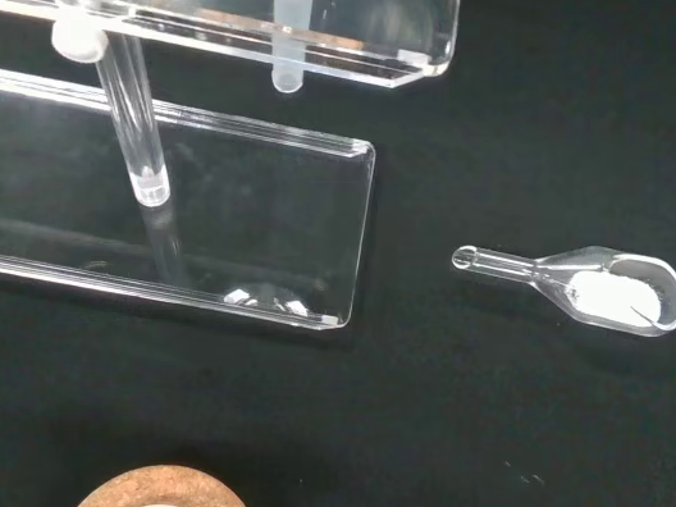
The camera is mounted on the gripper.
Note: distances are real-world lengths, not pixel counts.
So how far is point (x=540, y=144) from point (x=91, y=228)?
The straight-line distance between point (x=540, y=144) and point (x=91, y=228) is 22.2 cm.
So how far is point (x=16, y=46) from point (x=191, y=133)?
The straight-line distance between point (x=16, y=46) and point (x=191, y=133) is 9.7 cm.
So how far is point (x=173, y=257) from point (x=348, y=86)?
The straight-line distance between point (x=173, y=257) and point (x=348, y=86) is 12.6 cm.
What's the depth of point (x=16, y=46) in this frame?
In camera coordinates, point (x=16, y=46) has a depth of 38.2 cm.
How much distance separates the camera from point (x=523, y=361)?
Relative to the camera, point (x=523, y=361) sits at a depth of 35.4 cm.
